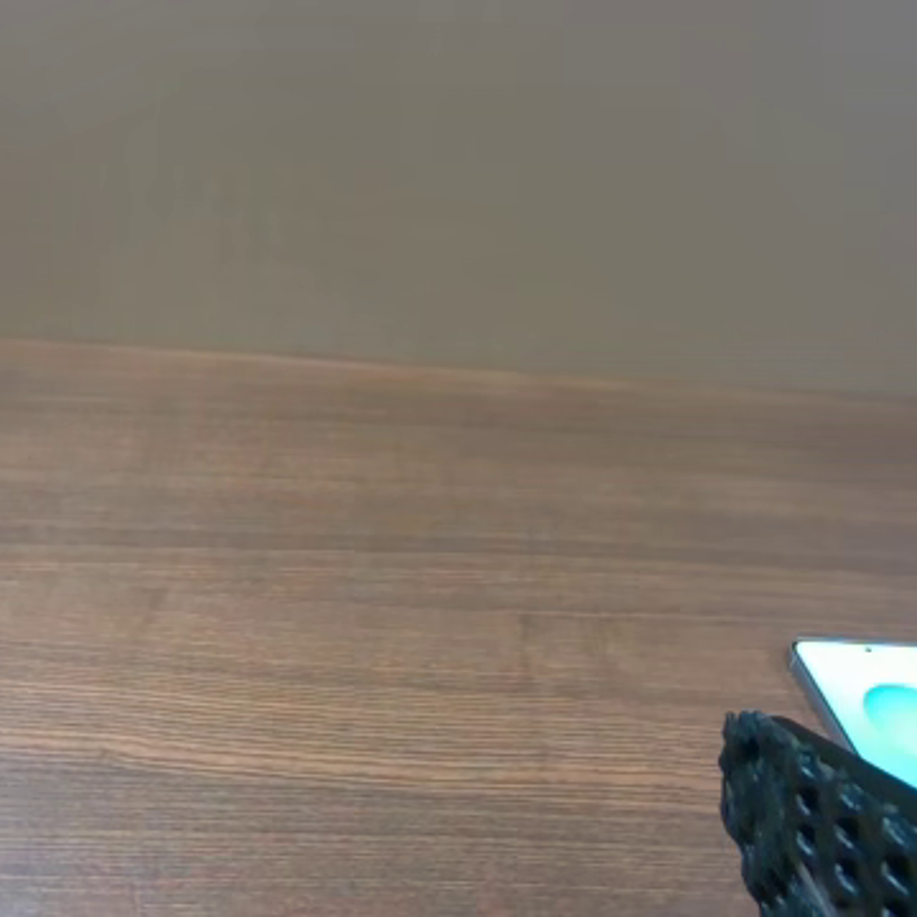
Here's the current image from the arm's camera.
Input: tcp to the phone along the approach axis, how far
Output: 0.181 meters.
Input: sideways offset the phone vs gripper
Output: Right by 0.225 meters.
